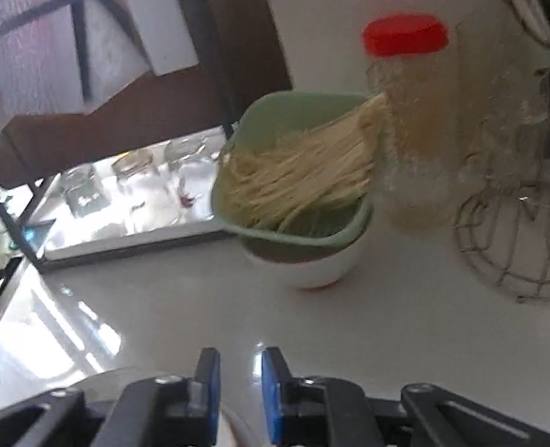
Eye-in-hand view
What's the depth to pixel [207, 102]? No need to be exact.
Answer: 47cm
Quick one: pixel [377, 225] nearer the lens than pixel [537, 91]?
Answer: no
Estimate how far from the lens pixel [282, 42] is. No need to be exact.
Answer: 48cm
